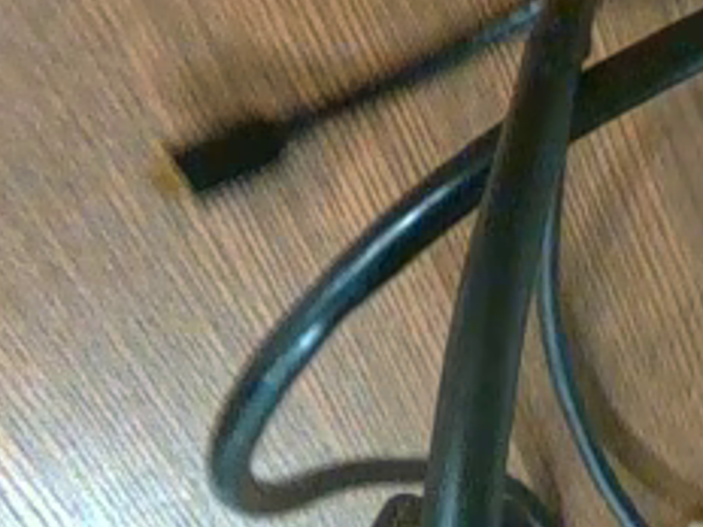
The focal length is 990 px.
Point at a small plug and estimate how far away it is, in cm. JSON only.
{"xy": [237, 152], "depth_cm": 21.4}
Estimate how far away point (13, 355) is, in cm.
21.7
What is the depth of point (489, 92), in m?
0.22
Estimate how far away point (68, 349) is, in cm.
21.9
